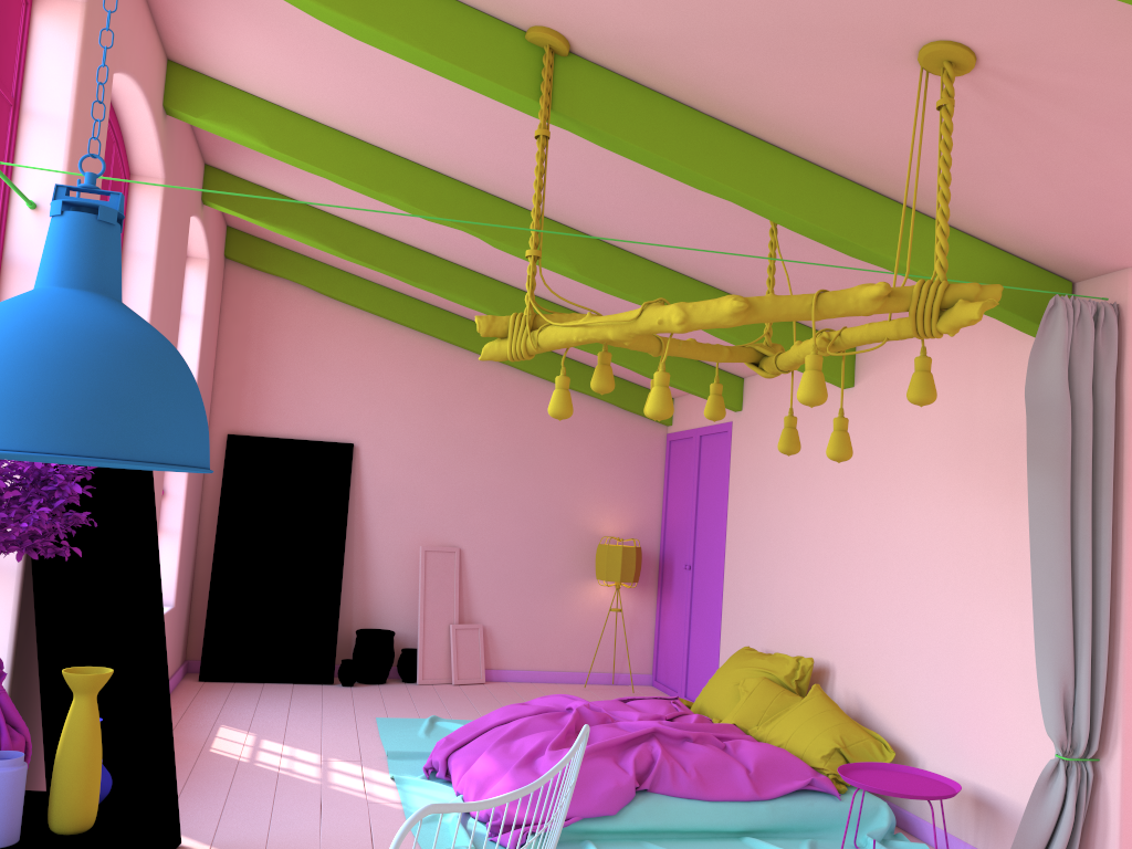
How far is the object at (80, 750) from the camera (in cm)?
240.5
